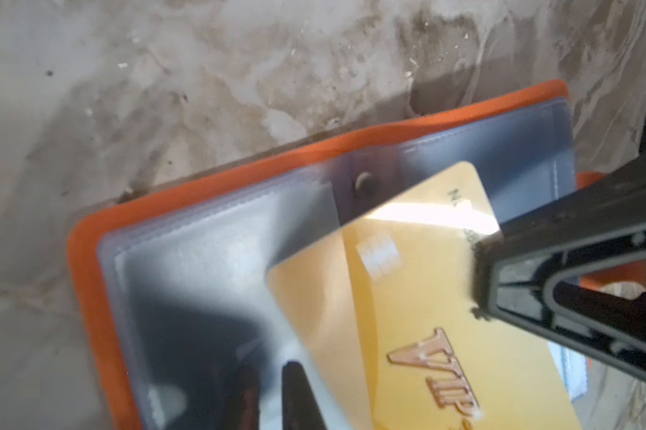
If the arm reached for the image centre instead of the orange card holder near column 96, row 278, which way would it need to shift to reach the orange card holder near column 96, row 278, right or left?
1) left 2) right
1
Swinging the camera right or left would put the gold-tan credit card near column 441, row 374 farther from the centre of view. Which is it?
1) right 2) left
2
